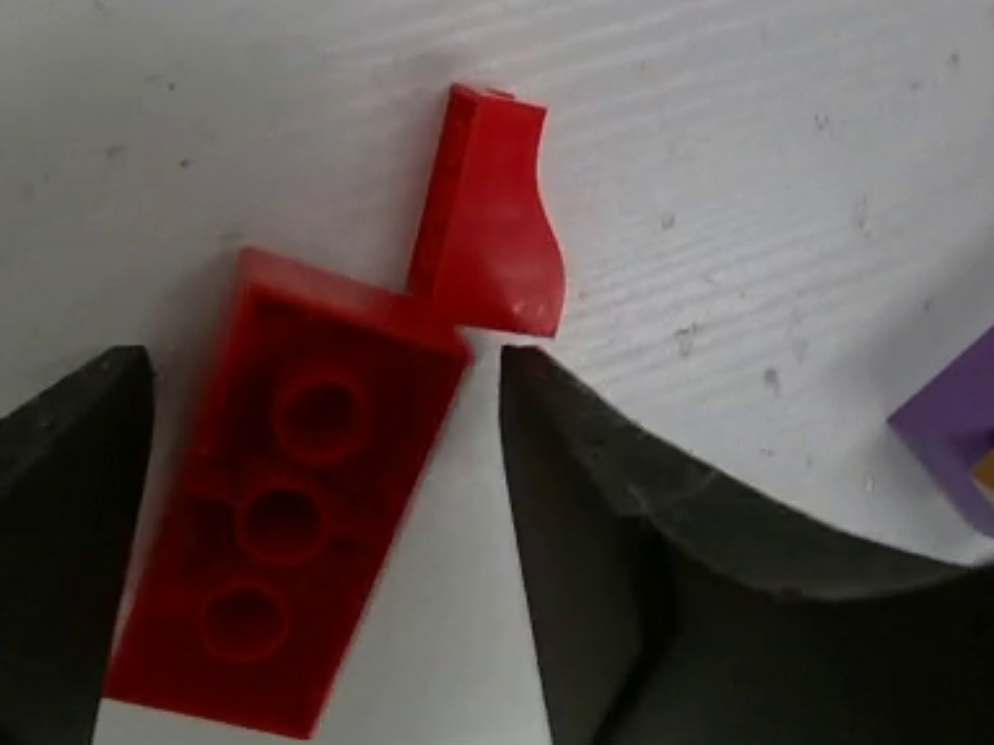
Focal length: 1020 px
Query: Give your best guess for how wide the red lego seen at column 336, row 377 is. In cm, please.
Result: 3.2 cm
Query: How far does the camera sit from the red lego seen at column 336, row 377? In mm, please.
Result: 133 mm
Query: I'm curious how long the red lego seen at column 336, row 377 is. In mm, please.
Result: 67 mm
